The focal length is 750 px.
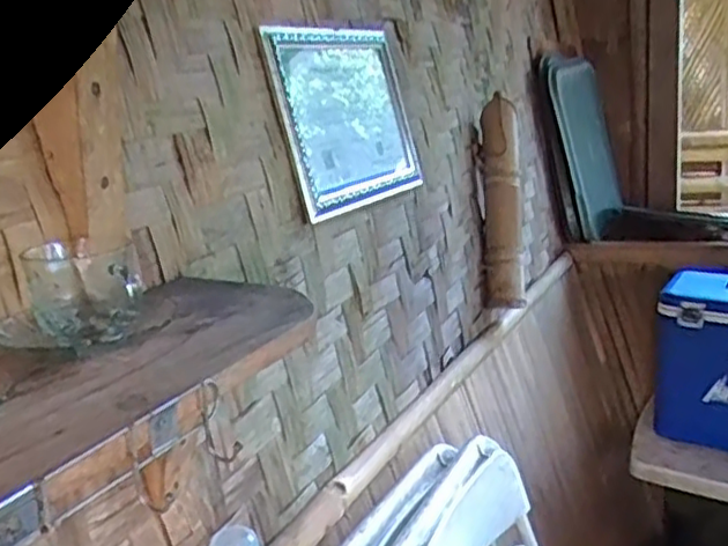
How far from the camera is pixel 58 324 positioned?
21.72 inches

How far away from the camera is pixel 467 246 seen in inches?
57.54

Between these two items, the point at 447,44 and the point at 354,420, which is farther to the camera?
the point at 447,44

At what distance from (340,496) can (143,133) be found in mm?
500

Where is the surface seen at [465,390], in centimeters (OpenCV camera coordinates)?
(18.1, 21.0, 133.8)

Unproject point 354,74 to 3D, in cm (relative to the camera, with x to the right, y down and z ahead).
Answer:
(-1.5, -30.5, 114.7)

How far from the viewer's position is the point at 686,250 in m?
1.956

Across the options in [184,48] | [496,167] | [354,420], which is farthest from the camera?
[496,167]

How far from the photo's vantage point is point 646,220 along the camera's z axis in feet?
6.763

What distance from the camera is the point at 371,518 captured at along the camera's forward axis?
0.939 m

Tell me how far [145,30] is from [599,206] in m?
1.575

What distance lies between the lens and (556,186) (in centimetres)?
198.8

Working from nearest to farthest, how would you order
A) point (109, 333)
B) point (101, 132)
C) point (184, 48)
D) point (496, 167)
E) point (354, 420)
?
point (109, 333), point (101, 132), point (184, 48), point (354, 420), point (496, 167)

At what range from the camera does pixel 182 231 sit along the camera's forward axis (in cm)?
79.8

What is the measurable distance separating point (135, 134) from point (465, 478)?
636mm

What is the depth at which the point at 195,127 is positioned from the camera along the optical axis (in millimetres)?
834

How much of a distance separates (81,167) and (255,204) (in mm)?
298

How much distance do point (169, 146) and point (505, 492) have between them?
719 mm

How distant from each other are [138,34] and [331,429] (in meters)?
0.542

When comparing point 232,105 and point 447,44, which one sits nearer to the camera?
point 232,105

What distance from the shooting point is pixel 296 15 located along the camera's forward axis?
1054 millimetres

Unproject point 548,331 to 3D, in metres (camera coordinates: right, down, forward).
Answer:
(0.423, 0.134, 1.711)

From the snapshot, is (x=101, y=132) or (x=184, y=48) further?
(x=184, y=48)
